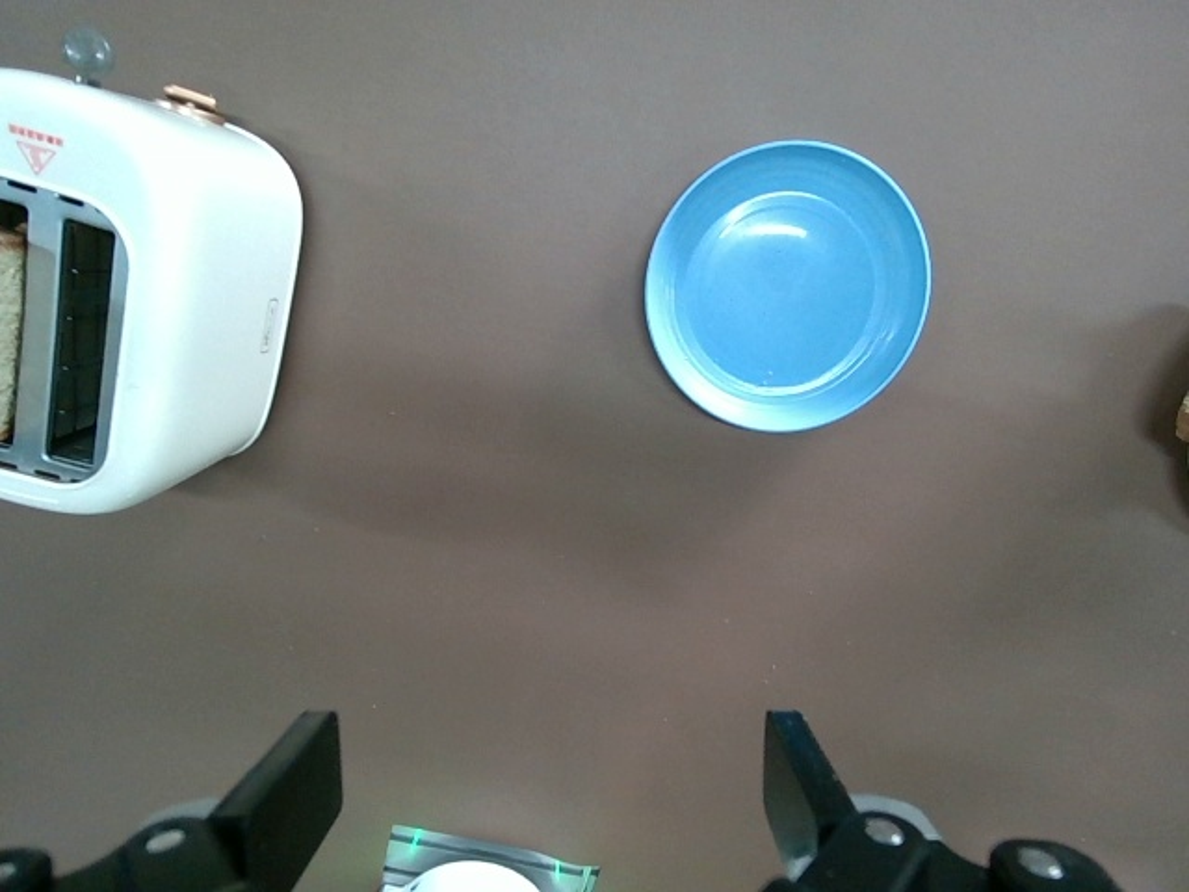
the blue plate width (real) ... 197 mm.
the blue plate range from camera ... 518 mm.
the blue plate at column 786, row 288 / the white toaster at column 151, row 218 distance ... 392 mm.
